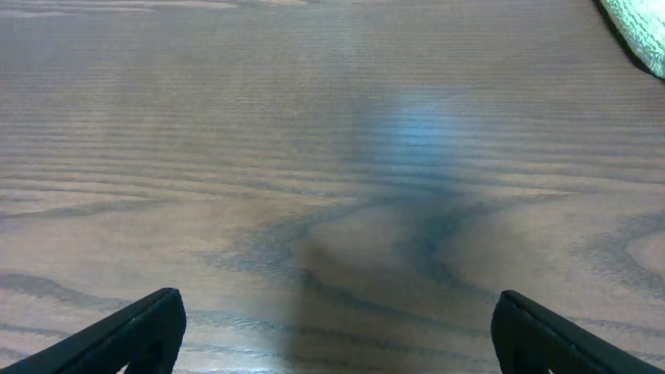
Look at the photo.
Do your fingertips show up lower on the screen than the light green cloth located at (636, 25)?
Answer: yes
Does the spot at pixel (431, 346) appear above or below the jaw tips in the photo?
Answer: below
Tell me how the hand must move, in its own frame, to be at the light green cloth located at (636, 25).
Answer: 21.2 centimetres right, 7.1 centimetres up, 19.0 centimetres forward
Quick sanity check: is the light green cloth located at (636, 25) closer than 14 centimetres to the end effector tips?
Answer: no
